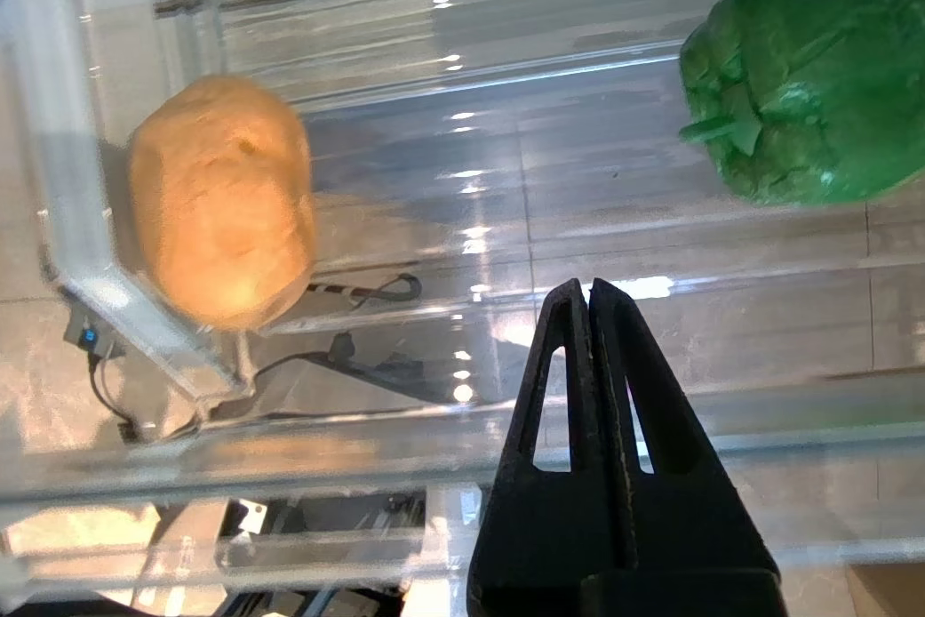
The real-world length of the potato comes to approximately 9 centimetres.
